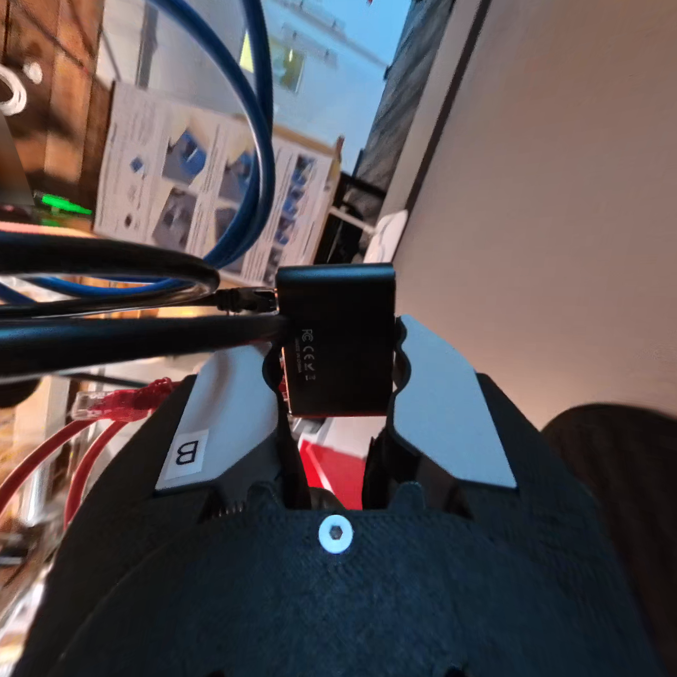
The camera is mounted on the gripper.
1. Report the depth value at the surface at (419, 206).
52.1 cm
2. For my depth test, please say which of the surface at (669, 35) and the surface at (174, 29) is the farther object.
the surface at (174, 29)
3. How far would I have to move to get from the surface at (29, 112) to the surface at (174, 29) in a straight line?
203.8 cm
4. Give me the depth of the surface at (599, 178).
22.8 cm
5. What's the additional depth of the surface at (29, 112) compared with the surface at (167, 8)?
270.0 cm
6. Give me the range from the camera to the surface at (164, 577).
4.4 cm
